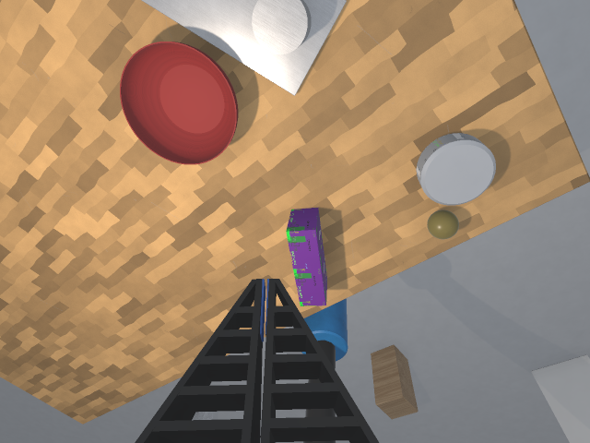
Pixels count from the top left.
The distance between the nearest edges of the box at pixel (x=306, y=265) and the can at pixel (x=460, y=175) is 13.9 cm.
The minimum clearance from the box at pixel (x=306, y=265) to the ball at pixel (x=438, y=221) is 14.7 cm.
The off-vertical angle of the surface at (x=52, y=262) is 90°.
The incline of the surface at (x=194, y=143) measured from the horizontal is 45°.
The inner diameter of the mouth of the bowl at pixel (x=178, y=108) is 13.4 cm.
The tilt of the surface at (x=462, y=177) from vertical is 90°.
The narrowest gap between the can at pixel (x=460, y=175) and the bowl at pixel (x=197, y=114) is 22.8 cm.
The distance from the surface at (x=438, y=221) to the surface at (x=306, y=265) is 18.4 cm.
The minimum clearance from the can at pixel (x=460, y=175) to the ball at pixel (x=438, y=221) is 1.6 cm.
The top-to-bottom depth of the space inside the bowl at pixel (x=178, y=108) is 4.3 cm.
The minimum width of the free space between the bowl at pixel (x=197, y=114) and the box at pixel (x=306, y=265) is 12.7 cm.
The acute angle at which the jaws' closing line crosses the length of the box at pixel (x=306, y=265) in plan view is 82°.
